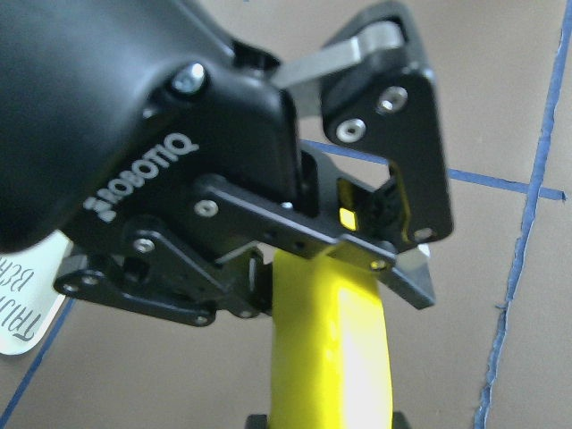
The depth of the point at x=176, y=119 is 8.6 centimetres.
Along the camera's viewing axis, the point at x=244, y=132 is 9.0 centimetres out.
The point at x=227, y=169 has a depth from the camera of 9.8 centimetres.
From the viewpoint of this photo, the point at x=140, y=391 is 37.8 centimetres away.
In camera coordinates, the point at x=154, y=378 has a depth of 37.9 centimetres.
